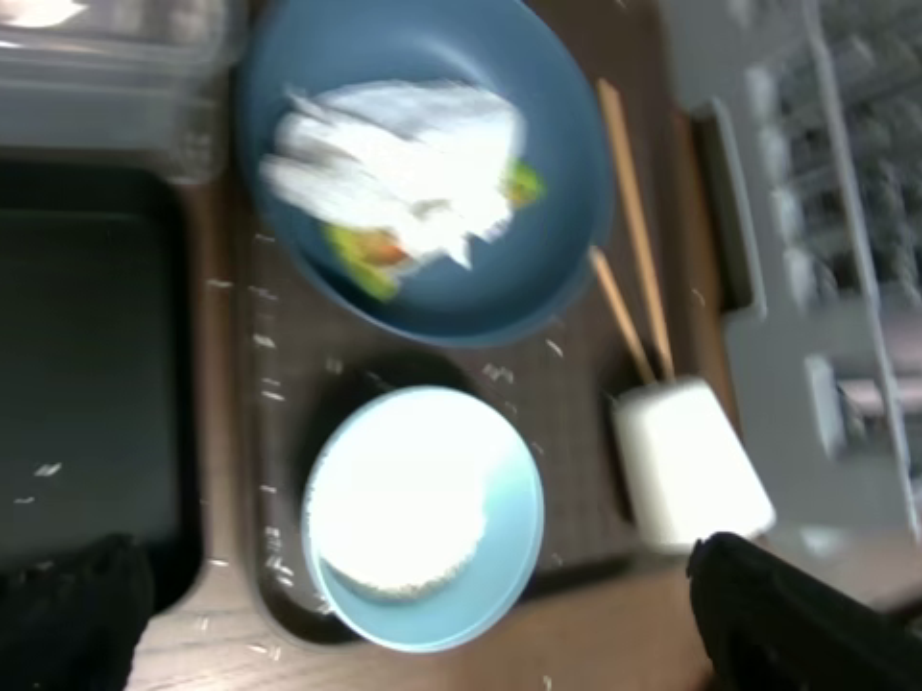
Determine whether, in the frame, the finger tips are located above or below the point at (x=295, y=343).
In the frame, the finger tips are below the point at (x=295, y=343).
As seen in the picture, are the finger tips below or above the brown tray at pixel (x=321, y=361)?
In the picture, the finger tips are below the brown tray at pixel (x=321, y=361).
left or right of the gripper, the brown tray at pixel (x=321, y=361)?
The answer is left.
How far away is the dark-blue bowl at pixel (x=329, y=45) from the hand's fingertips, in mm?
Close to 297 millimeters.
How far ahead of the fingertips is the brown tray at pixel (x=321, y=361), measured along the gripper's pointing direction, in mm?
Around 216 millimeters forward.
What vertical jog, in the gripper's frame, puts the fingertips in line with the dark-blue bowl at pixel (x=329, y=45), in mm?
The gripper should go 71 millimeters up.
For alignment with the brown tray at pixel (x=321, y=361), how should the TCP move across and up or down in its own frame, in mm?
Go 49 millimeters left and 77 millimeters down.
